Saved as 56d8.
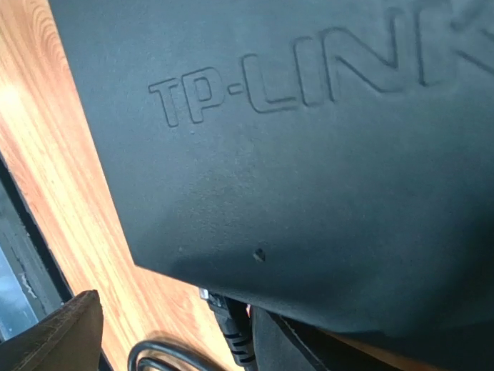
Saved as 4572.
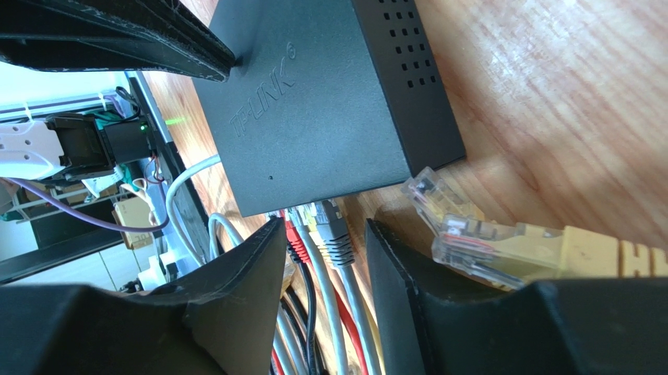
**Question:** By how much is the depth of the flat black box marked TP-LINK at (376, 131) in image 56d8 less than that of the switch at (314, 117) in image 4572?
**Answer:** 2.0 inches

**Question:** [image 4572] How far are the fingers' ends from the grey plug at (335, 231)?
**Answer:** 0.2 inches

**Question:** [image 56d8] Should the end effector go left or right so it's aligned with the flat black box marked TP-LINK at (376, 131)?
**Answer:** right

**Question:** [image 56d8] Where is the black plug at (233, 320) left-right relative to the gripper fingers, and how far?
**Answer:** 0.6 inches to the right

